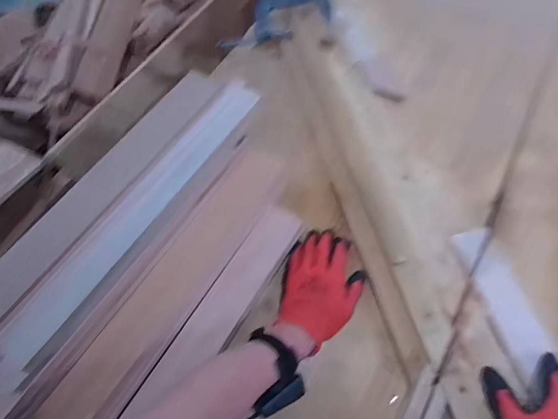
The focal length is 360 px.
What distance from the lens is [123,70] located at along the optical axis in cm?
109.4

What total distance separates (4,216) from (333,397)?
2.753 feet

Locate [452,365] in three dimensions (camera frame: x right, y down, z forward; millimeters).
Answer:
(219, 198, 463)

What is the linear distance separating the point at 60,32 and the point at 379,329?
1.238 m

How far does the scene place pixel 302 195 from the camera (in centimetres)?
62.3

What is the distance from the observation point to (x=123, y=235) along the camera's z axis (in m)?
0.417

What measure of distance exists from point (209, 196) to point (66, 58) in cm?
84.1

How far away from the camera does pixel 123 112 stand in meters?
0.975

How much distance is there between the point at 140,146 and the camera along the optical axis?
459mm

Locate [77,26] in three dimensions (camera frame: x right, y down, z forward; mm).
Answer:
(-625, -567, 1072)

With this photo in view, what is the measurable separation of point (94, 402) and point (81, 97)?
89.7 cm

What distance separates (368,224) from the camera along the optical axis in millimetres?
569

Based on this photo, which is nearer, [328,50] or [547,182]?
[547,182]

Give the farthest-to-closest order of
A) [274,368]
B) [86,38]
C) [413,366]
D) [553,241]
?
[86,38]
[553,241]
[413,366]
[274,368]

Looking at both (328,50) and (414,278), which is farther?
(328,50)

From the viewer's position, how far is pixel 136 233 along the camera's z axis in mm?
422

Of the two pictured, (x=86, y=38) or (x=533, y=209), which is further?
(x=86, y=38)

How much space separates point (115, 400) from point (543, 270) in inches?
24.35

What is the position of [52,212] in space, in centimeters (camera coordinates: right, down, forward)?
(-28.7, 0.4, 43.5)

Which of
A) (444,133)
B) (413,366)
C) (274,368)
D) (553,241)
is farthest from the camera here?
(444,133)

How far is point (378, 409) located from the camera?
0.478 m

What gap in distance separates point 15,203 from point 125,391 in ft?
2.118

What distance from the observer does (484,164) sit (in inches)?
25.93
